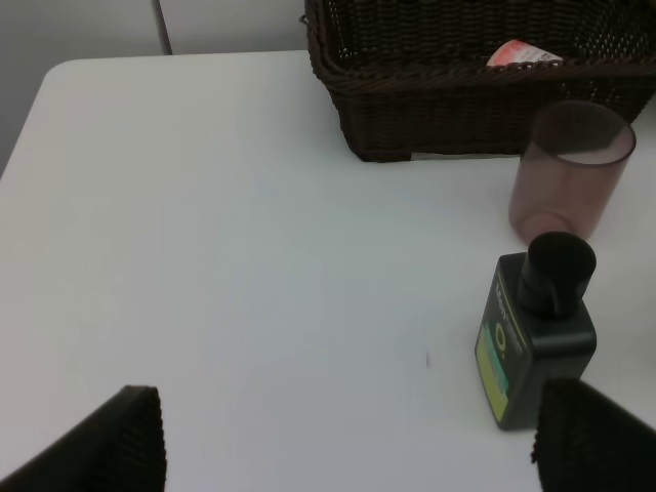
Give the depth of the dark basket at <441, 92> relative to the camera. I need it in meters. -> 0.474 metres, roughly.
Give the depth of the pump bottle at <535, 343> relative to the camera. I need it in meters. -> 0.313 metres, roughly.
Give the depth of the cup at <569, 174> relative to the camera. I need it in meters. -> 0.412 metres, roughly.
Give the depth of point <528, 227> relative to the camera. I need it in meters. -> 0.471 metres, roughly.
